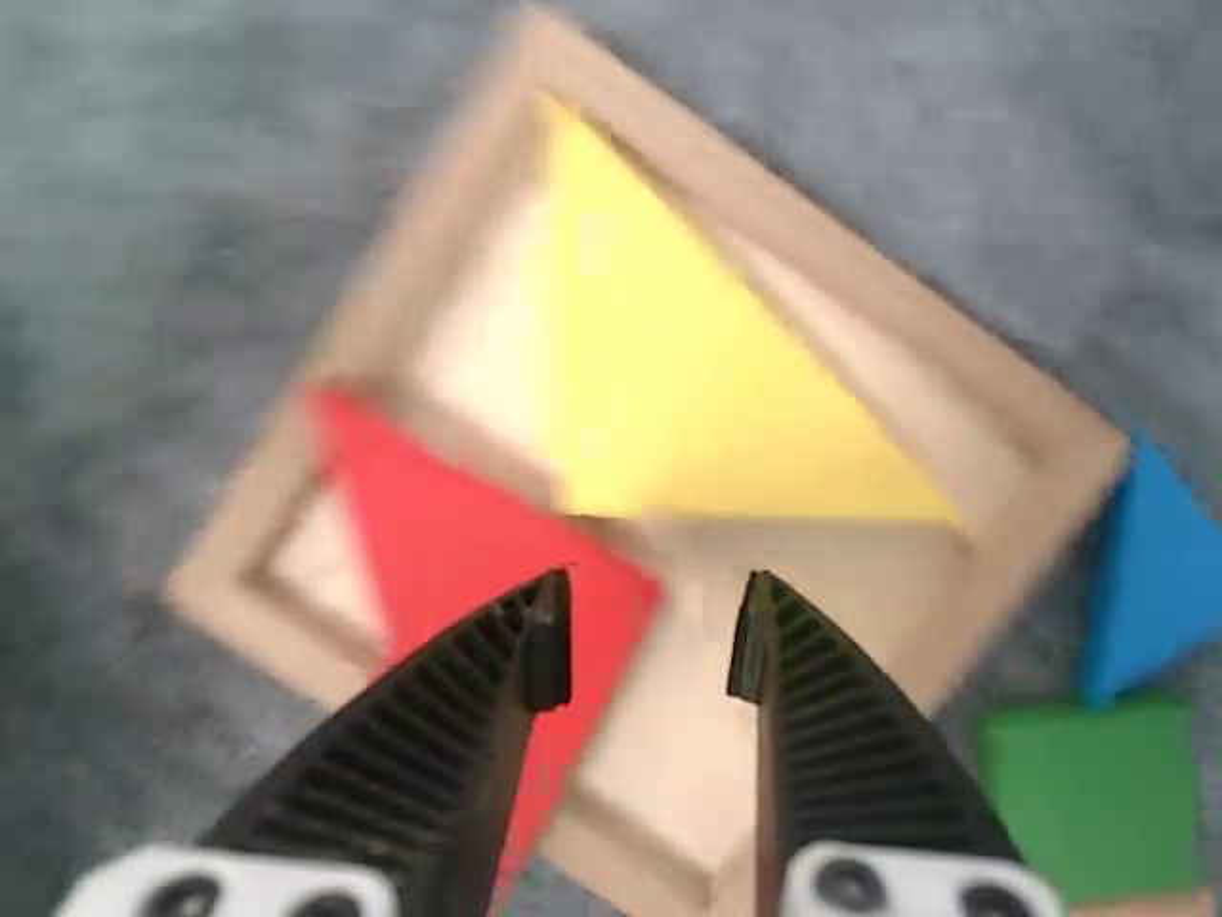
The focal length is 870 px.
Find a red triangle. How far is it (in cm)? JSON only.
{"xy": [451, 543], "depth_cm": 15.4}
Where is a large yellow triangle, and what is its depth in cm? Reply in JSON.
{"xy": [694, 409], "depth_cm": 14.8}
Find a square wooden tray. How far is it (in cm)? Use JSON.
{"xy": [430, 333], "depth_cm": 15.5}
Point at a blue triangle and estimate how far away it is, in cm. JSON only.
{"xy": [1156, 597], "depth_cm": 14.9}
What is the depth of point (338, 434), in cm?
15.1
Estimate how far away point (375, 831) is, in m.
0.08
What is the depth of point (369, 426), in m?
0.15
